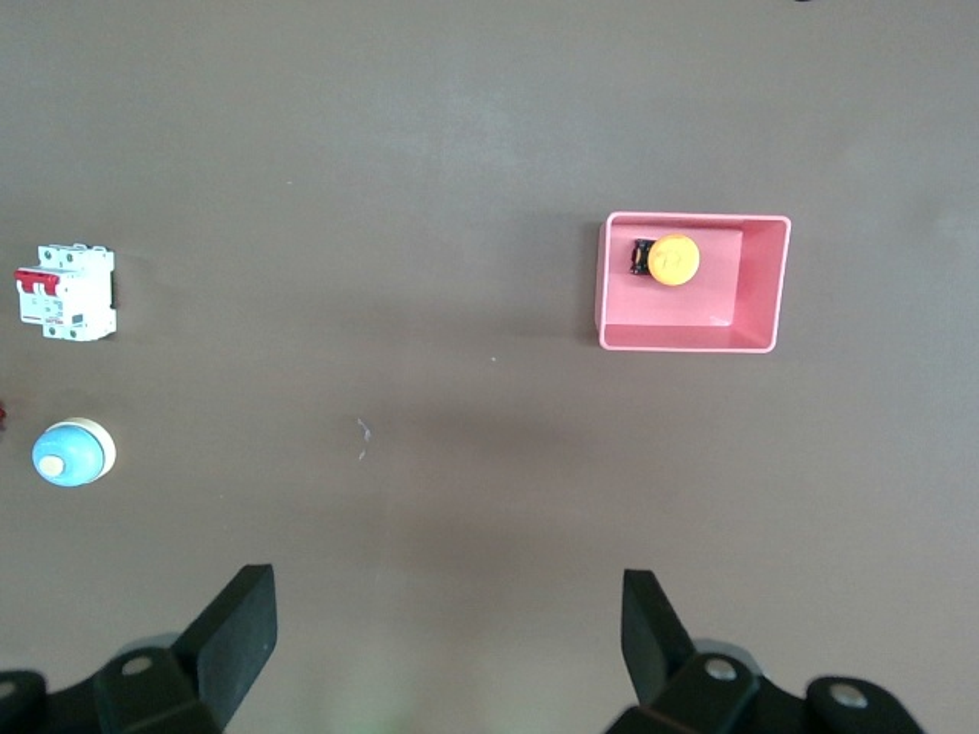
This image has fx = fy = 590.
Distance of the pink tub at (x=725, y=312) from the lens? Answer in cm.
Around 54cm.

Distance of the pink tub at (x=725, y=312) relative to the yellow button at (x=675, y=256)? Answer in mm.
Around 123mm.

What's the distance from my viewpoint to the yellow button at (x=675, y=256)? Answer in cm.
Around 45cm.

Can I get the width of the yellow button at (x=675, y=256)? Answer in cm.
Around 4cm.

